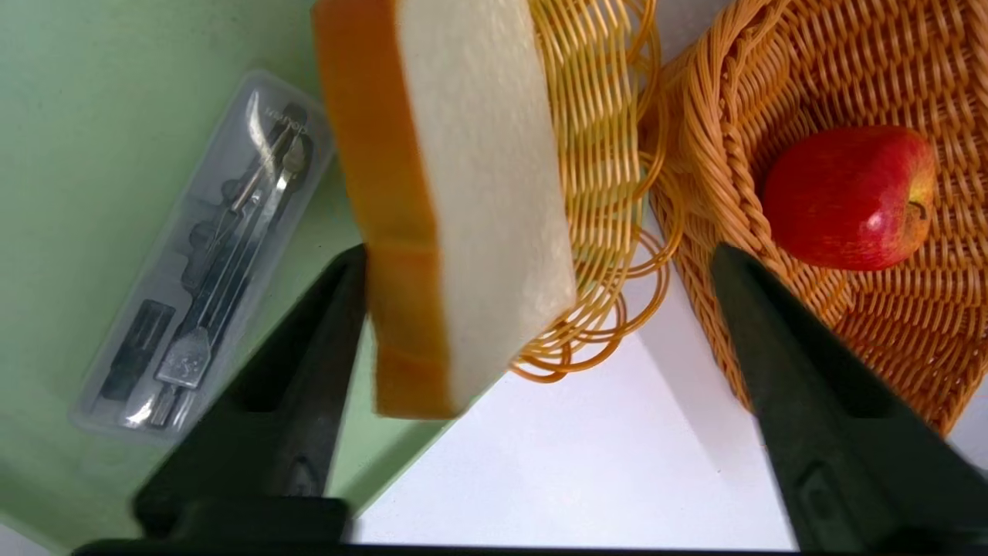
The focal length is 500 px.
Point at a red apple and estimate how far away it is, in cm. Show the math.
Pixel: (846, 196)
Edge pixels: (848, 126), (848, 270)
Size in pixels = 270 - 126 = 144 px
Physical size ≈ 7.4 cm
Depth = focal length · physical size / size in pixels = 500 · 7.4 / 144 = 25.7 cm
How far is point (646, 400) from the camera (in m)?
0.297
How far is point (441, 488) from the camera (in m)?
0.236
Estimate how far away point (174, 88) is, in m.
0.160
